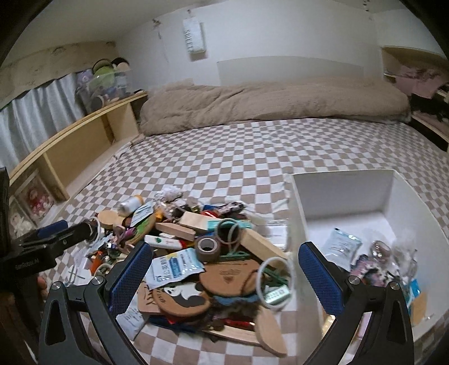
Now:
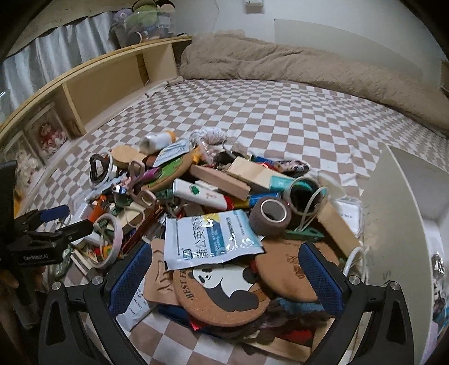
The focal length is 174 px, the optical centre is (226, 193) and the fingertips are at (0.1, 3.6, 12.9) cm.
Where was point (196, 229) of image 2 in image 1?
[163, 264]
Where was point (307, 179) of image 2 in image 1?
[229, 219]
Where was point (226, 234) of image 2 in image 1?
[181, 264]
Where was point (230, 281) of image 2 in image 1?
[187, 291]
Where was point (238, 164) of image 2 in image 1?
[186, 216]
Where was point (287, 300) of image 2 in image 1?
[220, 296]
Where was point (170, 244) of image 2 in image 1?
[148, 274]
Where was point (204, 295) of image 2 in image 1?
[171, 300]
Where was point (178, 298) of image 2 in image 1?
[158, 305]
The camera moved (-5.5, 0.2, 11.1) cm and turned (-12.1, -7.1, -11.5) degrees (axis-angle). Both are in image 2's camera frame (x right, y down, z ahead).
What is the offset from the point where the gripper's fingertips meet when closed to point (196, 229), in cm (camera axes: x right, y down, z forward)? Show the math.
Same point in image 1: (163, 264)
Lens distortion: too large to triangulate
Estimated depth ≈ 18.0 cm
Right of the camera ≈ -3.2 cm
Down from the camera ≈ 3.9 cm
From the fingertips = (right, down, depth) - fingertips = (-3.2, 3.9, 18.0) - (0.1, 3.6, 12.9) = (-3.3, 0.3, 5.1) cm
Would the fingertips close on that exact spot? no
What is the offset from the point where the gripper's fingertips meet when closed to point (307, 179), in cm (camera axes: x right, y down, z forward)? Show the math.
Same point in image 1: (229, 219)
Lens distortion: too large to triangulate
Estimated depth ≈ 17.9 cm
Right of the camera ≈ 9.0 cm
Down from the camera ≈ -1.5 cm
From the fingertips = (right, down, depth) - fingertips = (9.0, -1.5, 17.9) - (0.1, 3.6, 12.9) = (8.9, -5.1, 5.0) cm
Would the fingertips close on that exact spot? no
